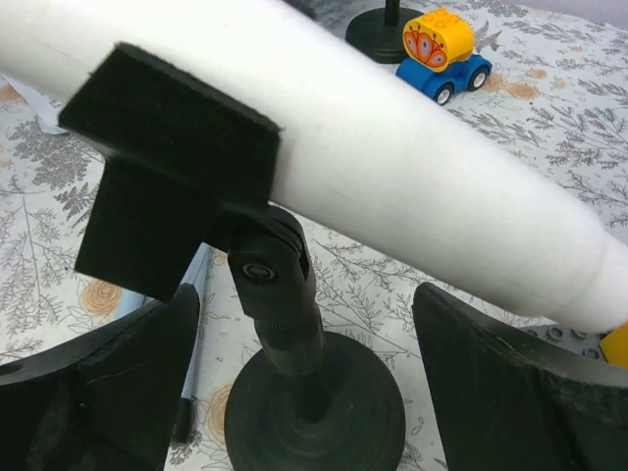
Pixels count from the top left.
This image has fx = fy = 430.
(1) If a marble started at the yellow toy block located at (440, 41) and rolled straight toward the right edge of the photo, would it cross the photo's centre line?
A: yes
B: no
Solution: B
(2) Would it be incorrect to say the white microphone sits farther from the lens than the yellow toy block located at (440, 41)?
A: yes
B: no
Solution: A
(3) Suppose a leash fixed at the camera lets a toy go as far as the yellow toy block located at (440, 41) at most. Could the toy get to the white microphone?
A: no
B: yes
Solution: B
